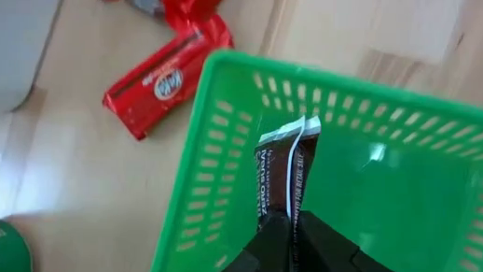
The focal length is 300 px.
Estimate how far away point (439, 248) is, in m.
0.16
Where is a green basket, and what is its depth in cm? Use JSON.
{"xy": [434, 180], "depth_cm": 16.3}
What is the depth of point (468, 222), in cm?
15.9
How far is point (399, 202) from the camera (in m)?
0.17
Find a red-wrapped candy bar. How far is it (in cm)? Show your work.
Location: (159, 84)
Opposite edges: (120, 118), (226, 27)
Apparent size = √((226 − 120)² + (118 − 27)²) = 140 px
Actual size ≈ 8.2 cm
Distance from the camera = focal length × actual size ÷ apparent size = 300 × 8.2 ÷ 140 = 17.6 cm
